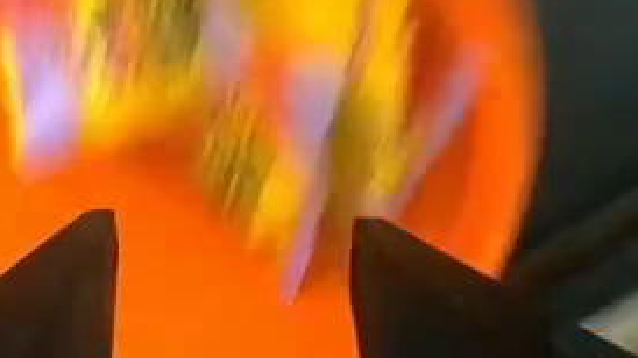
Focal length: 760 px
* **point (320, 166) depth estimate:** 204 mm
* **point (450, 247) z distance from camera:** 189 mm
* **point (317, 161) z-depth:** 203 mm
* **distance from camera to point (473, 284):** 86 mm
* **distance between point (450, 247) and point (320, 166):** 39 mm
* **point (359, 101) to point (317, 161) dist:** 20 mm
